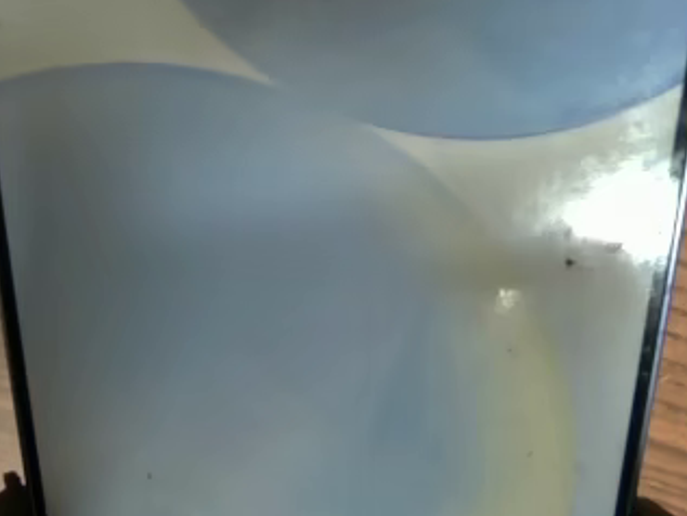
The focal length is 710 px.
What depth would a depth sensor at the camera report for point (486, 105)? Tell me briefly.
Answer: Its depth is about 7.1 centimetres.
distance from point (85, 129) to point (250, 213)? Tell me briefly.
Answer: It's about 1.9 centimetres.
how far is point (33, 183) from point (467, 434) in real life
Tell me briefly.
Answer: 5.6 centimetres
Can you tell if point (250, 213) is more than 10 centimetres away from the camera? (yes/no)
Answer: no
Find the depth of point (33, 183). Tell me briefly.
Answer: Maybe 7.5 centimetres.
